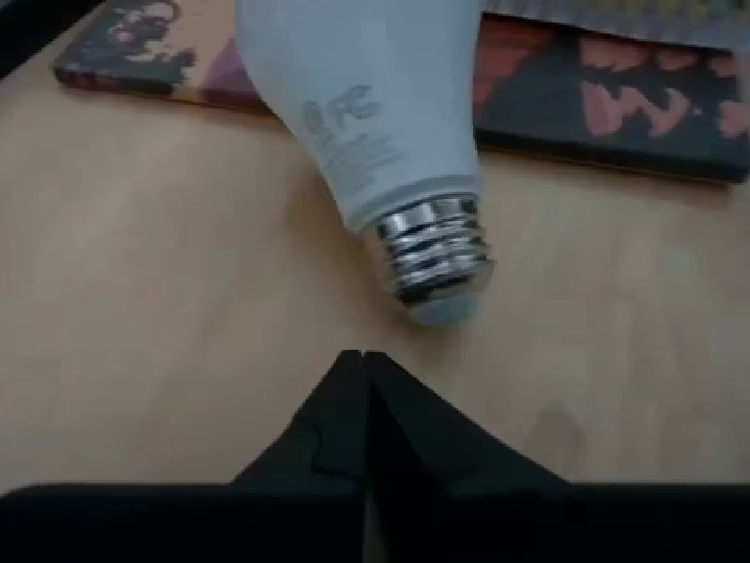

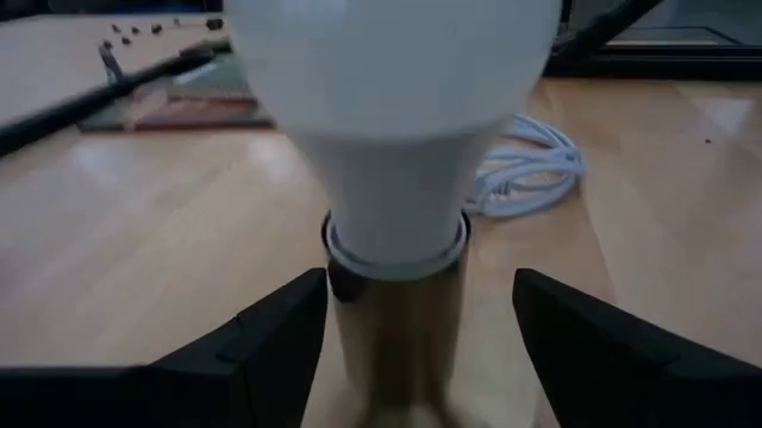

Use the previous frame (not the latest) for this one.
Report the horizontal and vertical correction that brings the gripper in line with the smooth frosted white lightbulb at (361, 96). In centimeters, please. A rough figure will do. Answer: For the TCP to aim directly at the smooth frosted white lightbulb at (361, 96), the required in-plane correction is 0 centimeters left and 6 centimeters up.
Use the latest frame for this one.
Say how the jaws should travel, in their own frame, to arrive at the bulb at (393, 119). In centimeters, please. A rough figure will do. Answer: Relative to the gripper's fingertips, the bulb at (393, 119) is positioned 1 centimeter left, 5 centimeters up and 3 centimeters back.
